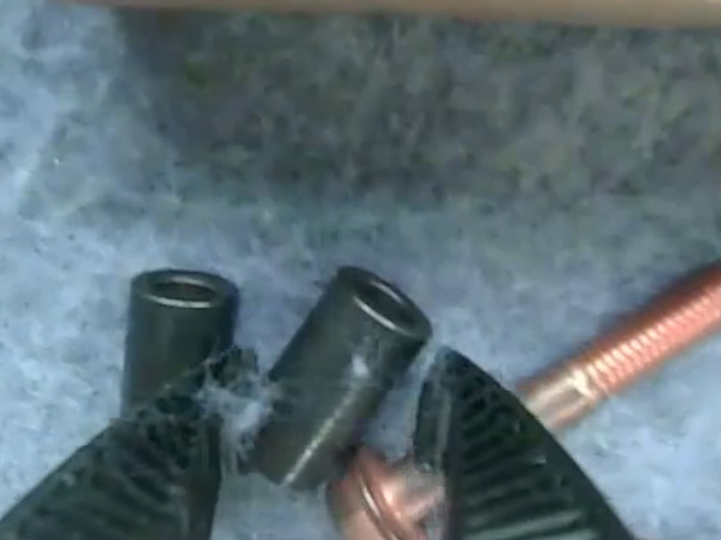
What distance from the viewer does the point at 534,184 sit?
0.124 metres

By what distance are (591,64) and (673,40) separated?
0.039ft

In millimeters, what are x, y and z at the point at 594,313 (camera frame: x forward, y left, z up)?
(129, -38, -7)

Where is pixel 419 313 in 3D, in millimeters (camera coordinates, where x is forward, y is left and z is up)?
(123, -9, -7)

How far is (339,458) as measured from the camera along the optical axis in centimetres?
12.8

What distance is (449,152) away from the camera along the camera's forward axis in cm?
12.4

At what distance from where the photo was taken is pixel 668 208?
0.403ft

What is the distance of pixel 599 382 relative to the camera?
122mm

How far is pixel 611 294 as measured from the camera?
12.8 centimetres

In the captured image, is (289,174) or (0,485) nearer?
(289,174)

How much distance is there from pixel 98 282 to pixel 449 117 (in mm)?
68

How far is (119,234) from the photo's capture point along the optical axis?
134 millimetres

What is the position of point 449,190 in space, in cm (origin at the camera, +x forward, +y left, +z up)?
(12.6, -1.4, 1.3)

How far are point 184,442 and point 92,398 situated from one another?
0.050 meters

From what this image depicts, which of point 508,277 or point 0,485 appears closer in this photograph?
point 508,277

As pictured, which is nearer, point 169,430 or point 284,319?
point 169,430

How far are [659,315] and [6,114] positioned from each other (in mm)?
112

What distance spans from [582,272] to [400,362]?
34mm

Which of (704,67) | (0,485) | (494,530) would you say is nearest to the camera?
(494,530)

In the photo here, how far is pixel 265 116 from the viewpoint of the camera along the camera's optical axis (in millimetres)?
126

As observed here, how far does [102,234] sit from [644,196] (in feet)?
0.296

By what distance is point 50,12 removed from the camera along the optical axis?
12.5cm

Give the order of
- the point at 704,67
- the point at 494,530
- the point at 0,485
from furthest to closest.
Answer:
the point at 0,485
the point at 704,67
the point at 494,530
